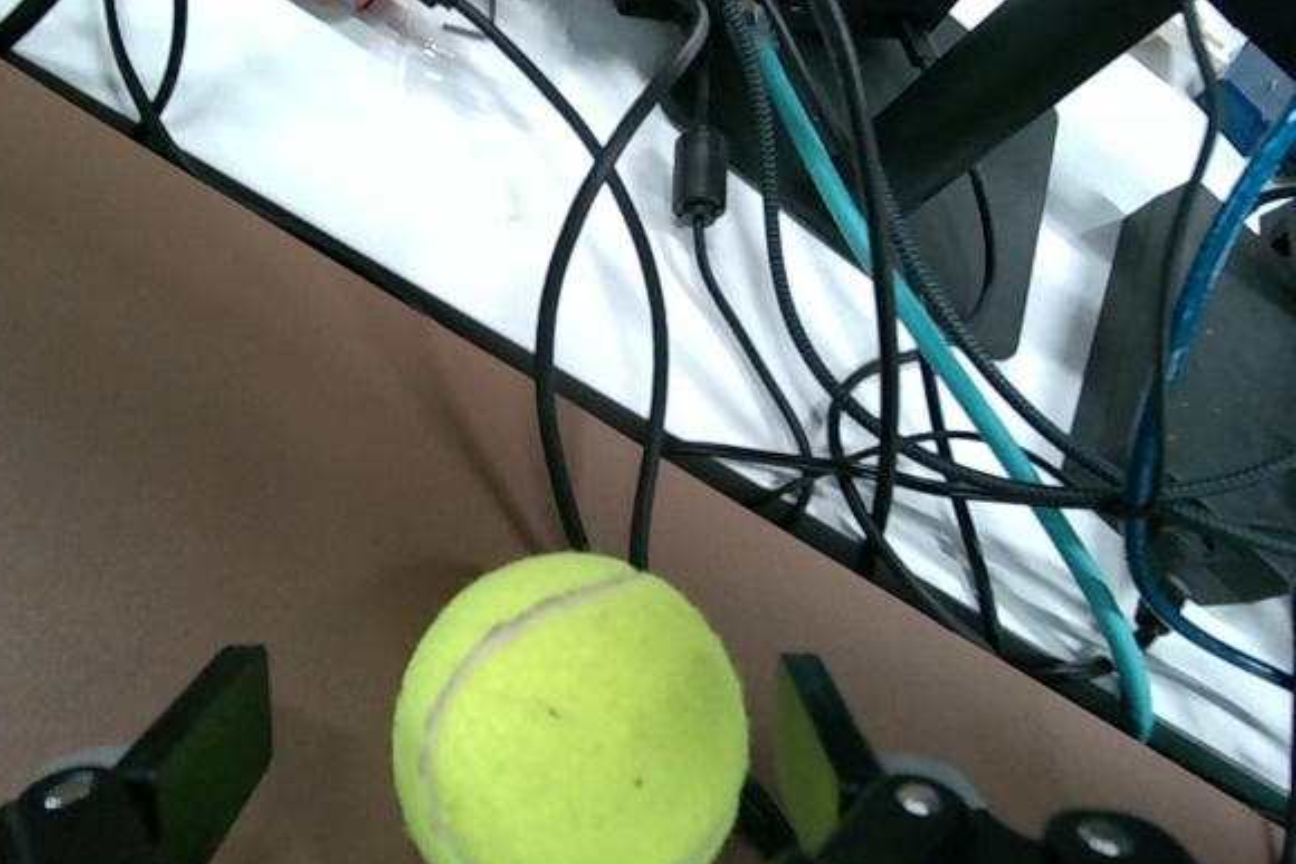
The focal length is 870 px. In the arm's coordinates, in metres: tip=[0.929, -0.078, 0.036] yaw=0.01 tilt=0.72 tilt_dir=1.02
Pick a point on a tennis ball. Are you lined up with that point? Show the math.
Tennis ball: at (573, 733)
Going straight down, the gripper lands at: (529, 672)
Gap right in the picture: about -0.003 m
Gap up in the picture: about -0.012 m
Picture right, in the arm's axes = (cos(yaw), sin(yaw)) = (cos(0.01), sin(0.01)) = (1.000, 0.010)
Picture up, in the arm's axes = (-sin(yaw), cos(yaw)) = (-0.010, 1.000)
Move = gap right * picture right + gap up * picture up = -0.003 * (1.000, 0.010) + (-0.012) * (-0.010, 1.000) = (-0.003, -0.012) m
Target = tip + move = (0.929, -0.078) + (-0.003, -0.012) = (0.926, -0.090) m
Length of the move = sqrt((-0.003)^2 + (-0.012)^2) = 0.012 m
Lined up (within 0.02 m)? 0.012 < 0.02, so yes
